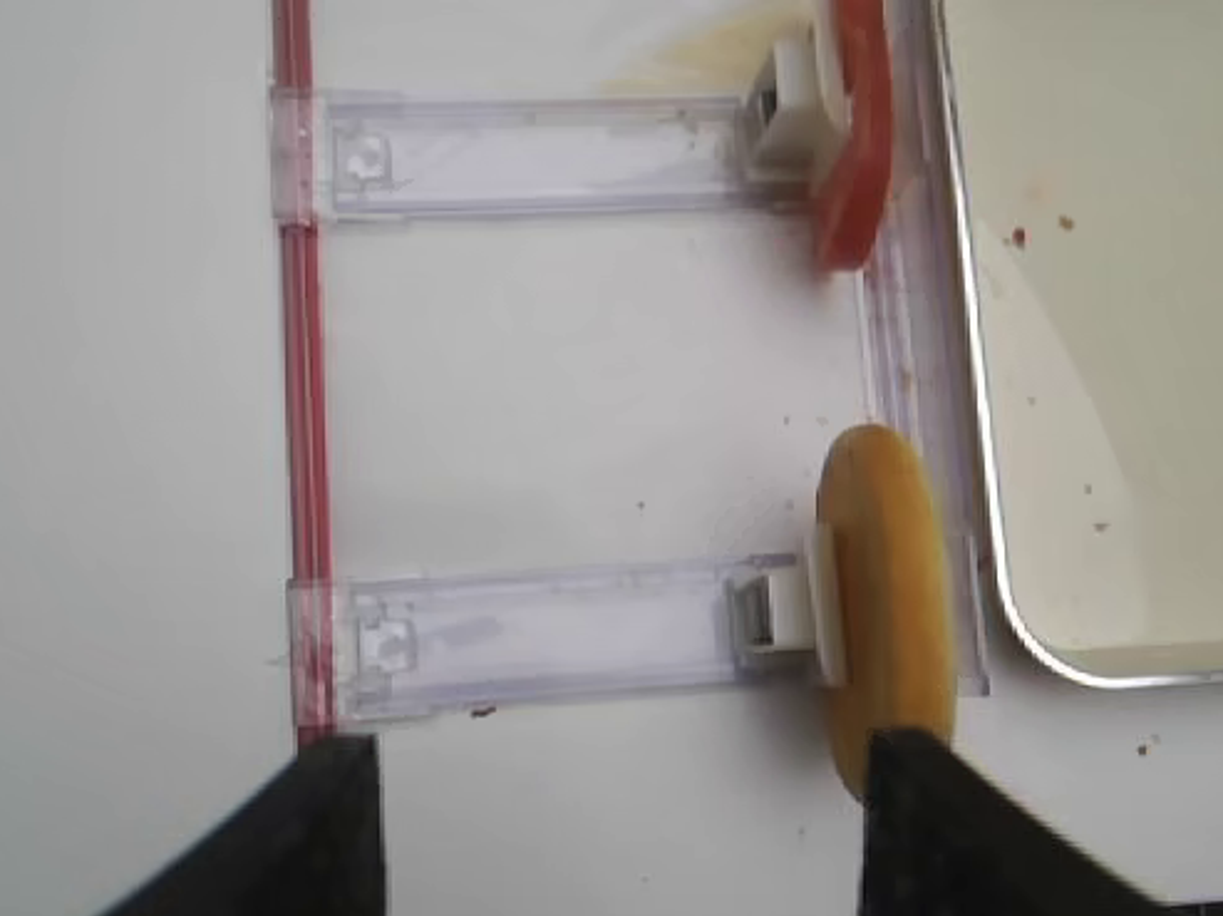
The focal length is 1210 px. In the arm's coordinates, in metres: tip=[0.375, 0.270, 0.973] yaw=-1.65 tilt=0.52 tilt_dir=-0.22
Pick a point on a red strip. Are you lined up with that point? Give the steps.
Red strip: at (313, 515)
Where the gripper would land: (548, 750)
Offset right in the image: about -0.064 m
Offset up in the image: about 0.064 m
Image right, in the arm's axes = (cos(yaw), sin(yaw)) = (cos(-1.65), sin(-1.65)) = (-0.079, -0.997)
Image up, in the arm's axes = (-sin(yaw), cos(yaw)) = (0.997, -0.079)
Move = offset right * image right + offset up * image up = -0.064 * (-0.079, -0.997) + 0.064 * (0.997, -0.079) = (0.069, 0.059) m
New position = tip + move = (0.375, 0.270) + (0.069, 0.059) = (0.444, 0.329) m
Distance to move = sqrt(0.069^2 + 0.059^2) = 0.091 m
Lined up (within 0.02 m)? 0.091 >= 0.02, so no
